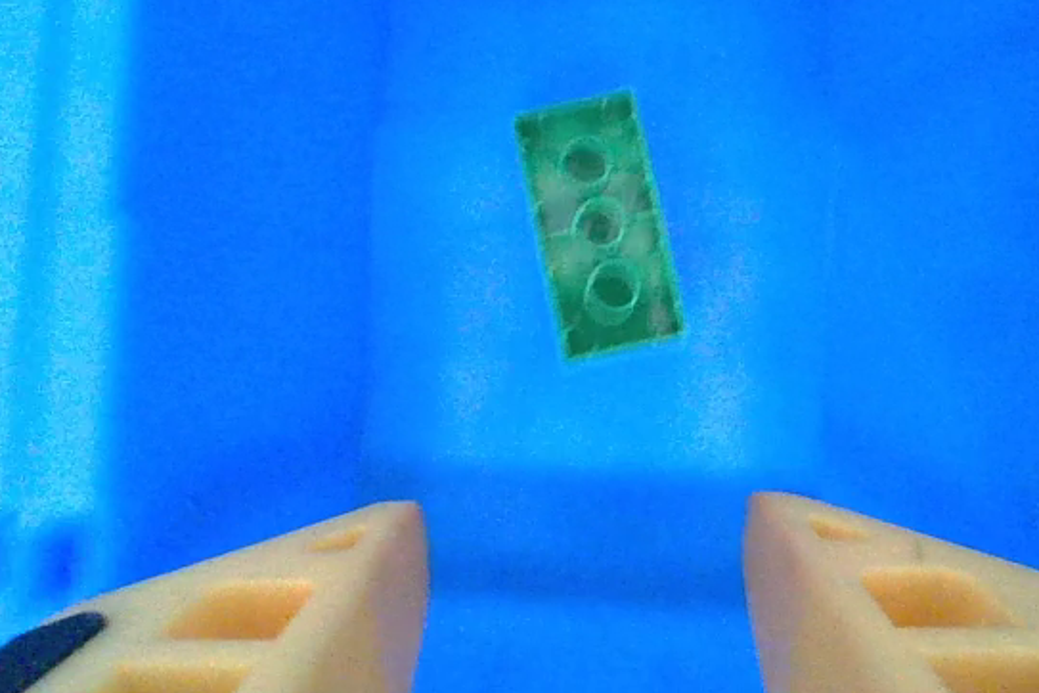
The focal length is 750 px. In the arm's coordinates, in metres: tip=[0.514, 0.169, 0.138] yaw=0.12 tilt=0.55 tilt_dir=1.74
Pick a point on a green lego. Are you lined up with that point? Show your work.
Green lego: pixel (599, 228)
Spot straight below the gripper: (598, 425)
Error right in the image ~ 0.002 m
Error up in the image ~ 0.051 m
Image right, in the arm's axes = (cos(yaw), sin(yaw)) = (cos(0.12), sin(0.12)) = (0.993, 0.120)
Image up, in the arm's axes = (-sin(yaw), cos(yaw)) = (-0.120, 0.993)
Move = error right * image right + error up * image up = 0.002 * (0.993, 0.120) + 0.051 * (-0.120, 0.993) = (-0.004, 0.051) m
New position = tip + move = (0.514, 0.169) + (-0.004, 0.051) = (0.510, 0.220) m
Length of the move = sqrt((-0.004)**2 + 0.051**2) = 0.051 m
Lined up (within 0.02 m)? 0.051 >= 0.02, so no
